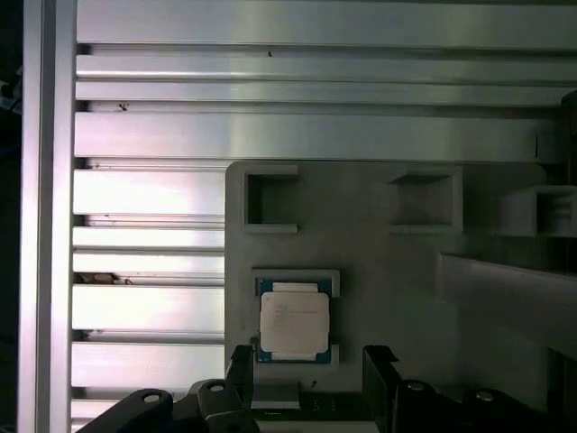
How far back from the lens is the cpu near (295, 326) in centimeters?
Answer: Approximately 21.8 cm.
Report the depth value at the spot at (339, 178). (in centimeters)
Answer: 23.3 cm or so.
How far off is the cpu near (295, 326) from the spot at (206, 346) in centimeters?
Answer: I get 6.6 cm.
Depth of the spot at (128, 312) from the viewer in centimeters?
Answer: Approximately 24.0 cm.
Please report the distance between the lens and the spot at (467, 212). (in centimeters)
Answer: Maybe 23.4 cm.
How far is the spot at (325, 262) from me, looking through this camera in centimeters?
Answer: Somewhere near 23.3 cm.
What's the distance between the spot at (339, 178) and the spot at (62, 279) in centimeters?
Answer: My estimate is 19.7 cm.
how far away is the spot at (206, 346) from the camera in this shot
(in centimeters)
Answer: Looks like 23.9 cm.
